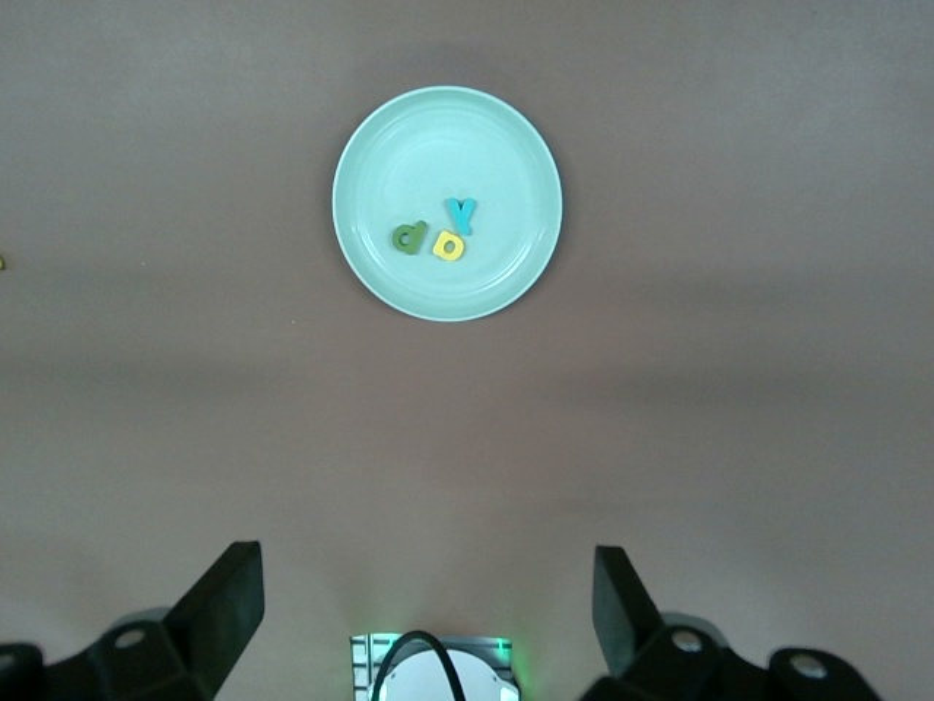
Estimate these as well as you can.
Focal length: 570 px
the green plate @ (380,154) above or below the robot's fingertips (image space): Above
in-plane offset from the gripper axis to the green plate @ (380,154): Left: 64 mm, up: 192 mm
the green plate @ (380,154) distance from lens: 487 mm
